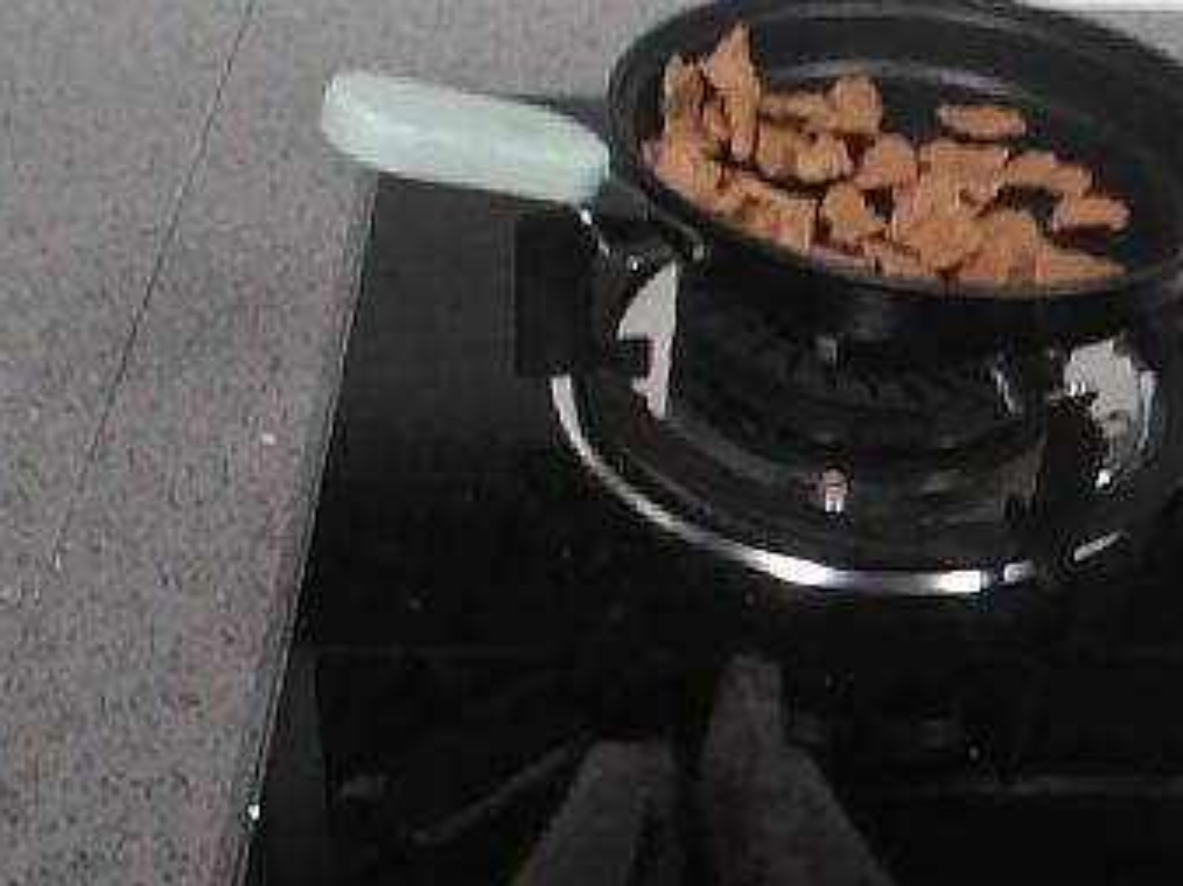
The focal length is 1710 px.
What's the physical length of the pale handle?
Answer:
2.5 inches.
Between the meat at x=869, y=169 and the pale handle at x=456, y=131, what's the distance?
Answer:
5.1 inches.
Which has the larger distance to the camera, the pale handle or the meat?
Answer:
The meat.
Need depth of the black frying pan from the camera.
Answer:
17.1 inches.
